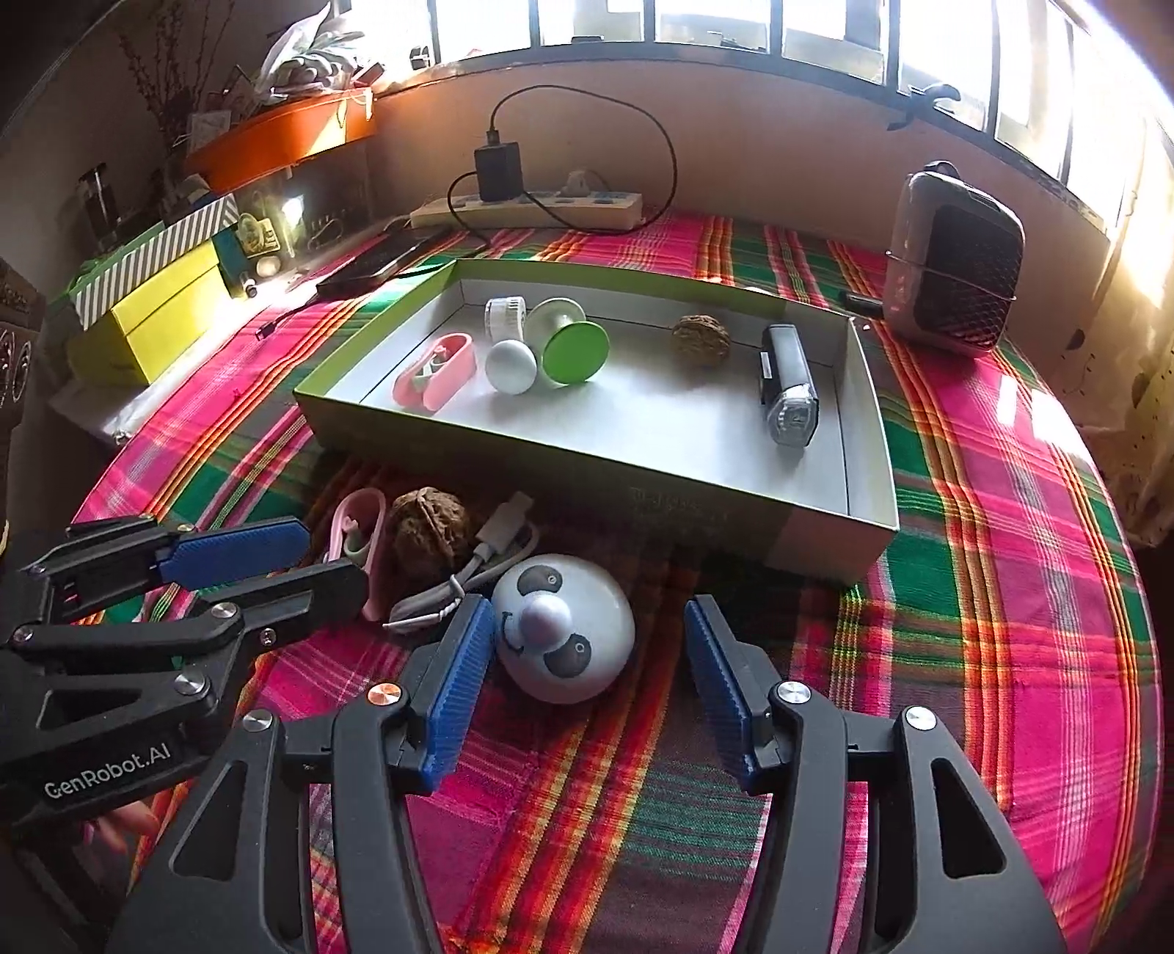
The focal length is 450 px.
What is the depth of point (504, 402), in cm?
20.9
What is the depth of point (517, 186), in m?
0.415
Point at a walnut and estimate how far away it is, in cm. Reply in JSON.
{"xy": [698, 336], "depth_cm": 20.8}
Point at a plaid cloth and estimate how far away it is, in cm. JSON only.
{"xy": [593, 826], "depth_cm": 9.8}
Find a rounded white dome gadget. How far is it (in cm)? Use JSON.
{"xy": [564, 637], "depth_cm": 11.0}
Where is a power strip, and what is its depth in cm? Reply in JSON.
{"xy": [601, 210], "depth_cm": 37.7}
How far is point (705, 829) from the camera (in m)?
0.095
